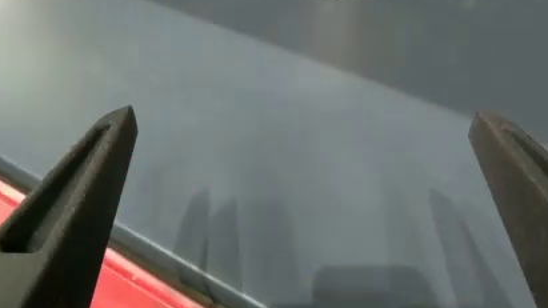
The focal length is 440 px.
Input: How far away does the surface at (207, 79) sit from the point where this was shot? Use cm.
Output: 24.5 cm
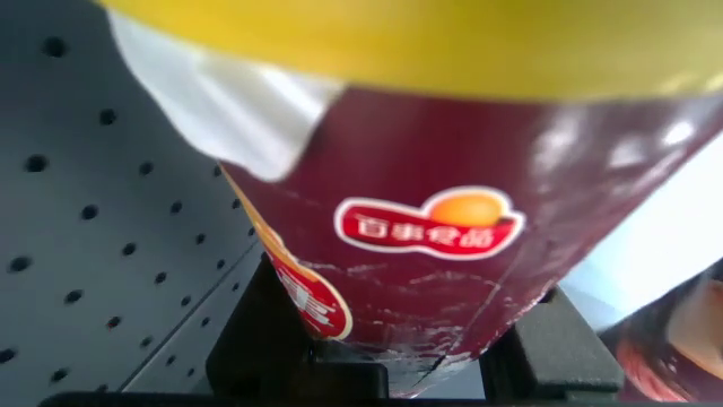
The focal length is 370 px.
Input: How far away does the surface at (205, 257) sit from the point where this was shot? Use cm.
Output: 18.5 cm
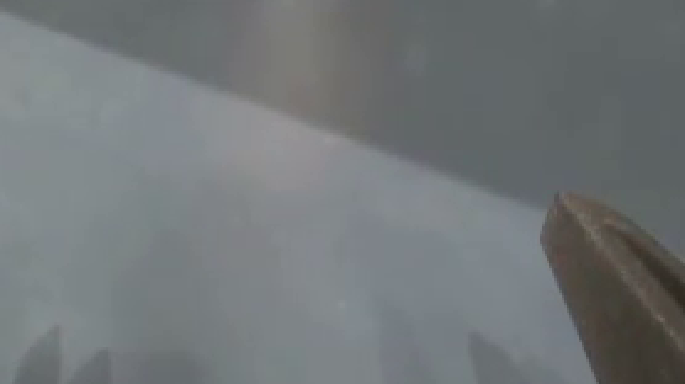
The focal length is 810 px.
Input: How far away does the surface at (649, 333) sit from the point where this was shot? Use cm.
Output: 10.4 cm
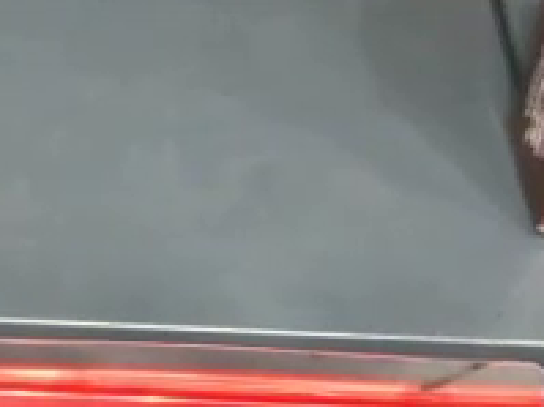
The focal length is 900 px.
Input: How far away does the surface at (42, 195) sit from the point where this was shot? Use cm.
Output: 23.0 cm
